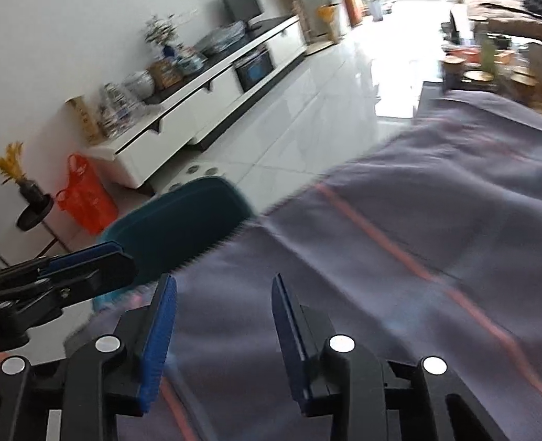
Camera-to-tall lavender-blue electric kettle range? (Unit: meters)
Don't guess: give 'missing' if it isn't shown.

missing

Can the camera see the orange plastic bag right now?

yes

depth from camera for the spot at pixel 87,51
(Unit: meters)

1.36

